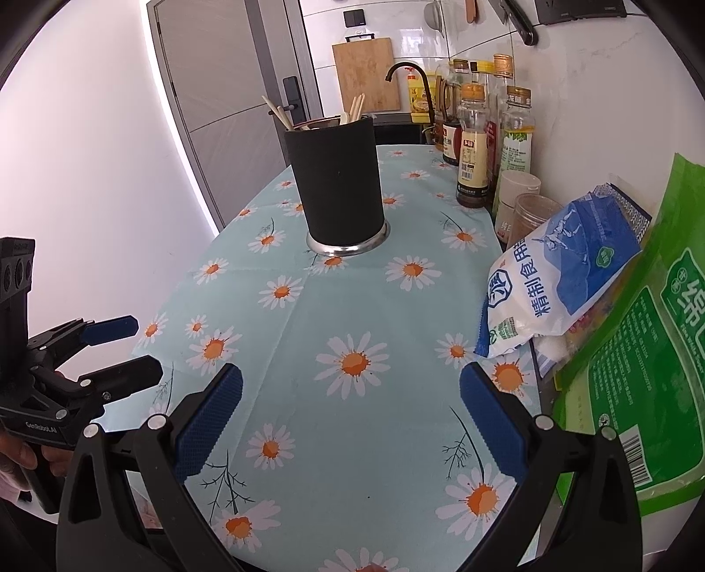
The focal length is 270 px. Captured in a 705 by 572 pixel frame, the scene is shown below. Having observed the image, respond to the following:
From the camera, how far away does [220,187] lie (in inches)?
58.72

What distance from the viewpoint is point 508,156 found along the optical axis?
0.916ft

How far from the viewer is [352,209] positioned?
31.3 centimetres

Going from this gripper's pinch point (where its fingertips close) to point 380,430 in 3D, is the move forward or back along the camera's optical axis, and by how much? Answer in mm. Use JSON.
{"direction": "forward", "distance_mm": 56}

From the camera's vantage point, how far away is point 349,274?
31.9cm

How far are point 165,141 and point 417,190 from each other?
1.611m

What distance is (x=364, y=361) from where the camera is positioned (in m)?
0.232

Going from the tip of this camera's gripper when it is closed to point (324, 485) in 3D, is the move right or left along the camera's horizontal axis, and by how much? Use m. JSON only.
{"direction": "left", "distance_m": 0.019}

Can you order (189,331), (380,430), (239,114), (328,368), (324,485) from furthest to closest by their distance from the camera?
(239,114) → (189,331) → (328,368) → (380,430) → (324,485)

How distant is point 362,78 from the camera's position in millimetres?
907

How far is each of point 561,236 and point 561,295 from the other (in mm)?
51

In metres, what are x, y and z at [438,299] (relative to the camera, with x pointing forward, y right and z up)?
(0.269, 0.092, -0.007)

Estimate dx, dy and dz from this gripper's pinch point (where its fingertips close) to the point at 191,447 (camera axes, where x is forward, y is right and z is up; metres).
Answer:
(-0.065, -0.051, -0.013)

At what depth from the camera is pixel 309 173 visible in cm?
28.4

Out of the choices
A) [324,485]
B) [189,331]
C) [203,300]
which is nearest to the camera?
[324,485]

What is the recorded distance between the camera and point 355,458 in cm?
17.2

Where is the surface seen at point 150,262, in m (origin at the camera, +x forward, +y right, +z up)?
(1.256, -1.157, 0.170)

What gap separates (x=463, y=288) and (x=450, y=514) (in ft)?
0.721

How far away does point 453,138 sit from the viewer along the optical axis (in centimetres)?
49.5

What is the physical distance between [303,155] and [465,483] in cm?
34.0

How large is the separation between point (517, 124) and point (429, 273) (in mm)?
235

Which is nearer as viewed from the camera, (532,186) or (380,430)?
(380,430)

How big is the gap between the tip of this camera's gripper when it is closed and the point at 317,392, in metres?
0.104

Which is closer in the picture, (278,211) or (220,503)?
(220,503)

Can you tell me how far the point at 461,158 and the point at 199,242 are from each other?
1.753m

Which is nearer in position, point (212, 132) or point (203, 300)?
point (203, 300)

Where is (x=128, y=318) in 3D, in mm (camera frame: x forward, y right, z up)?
(179, -194, -23)
